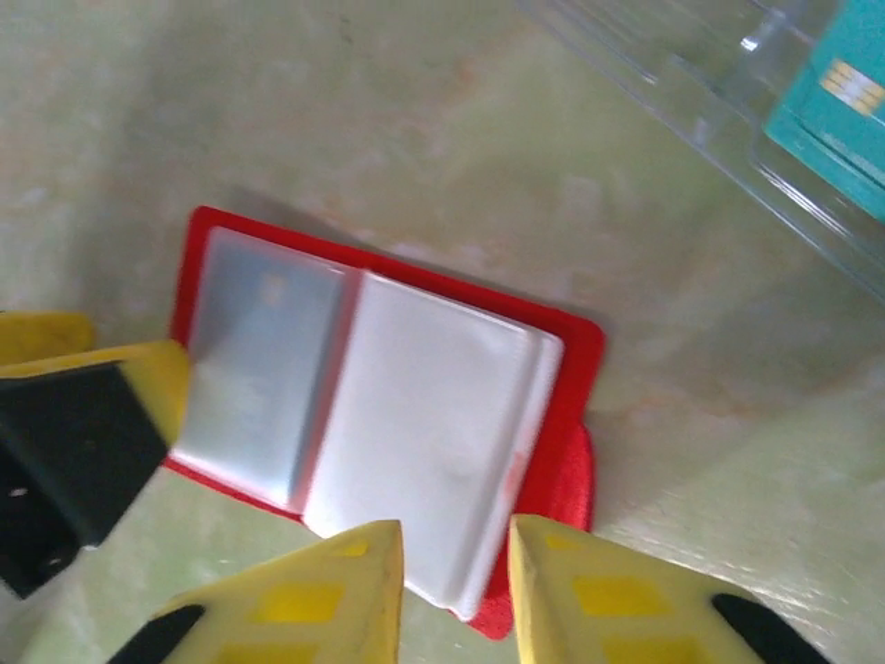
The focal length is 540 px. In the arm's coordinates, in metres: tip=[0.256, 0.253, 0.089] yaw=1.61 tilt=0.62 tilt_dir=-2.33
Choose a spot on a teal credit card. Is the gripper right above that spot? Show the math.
Teal credit card: at (827, 121)
Where the gripper would land: (569, 451)
Gap right in the picture ≈ 0.064 m
Gap up in the picture ≈ 0.082 m
Picture right, in the arm's axes = (cos(yaw), sin(yaw)) = (cos(1.61), sin(1.61)) = (-0.039, 0.999)
Picture up, in the arm's axes = (-sin(yaw), cos(yaw)) = (-0.999, -0.039)
Move = gap right · picture right + gap up · picture up = 0.064 · (-0.039, 0.999) + 0.082 · (-0.999, -0.039) = (-0.084, 0.061) m
New position = tip + move = (0.256, 0.253) + (-0.084, 0.061) = (0.172, 0.314) m
Length of the move = √((-0.084)² + 0.061²) = 0.104 m
Lined up (within 0.02 m)? 0.104 ≥ 0.02, so no
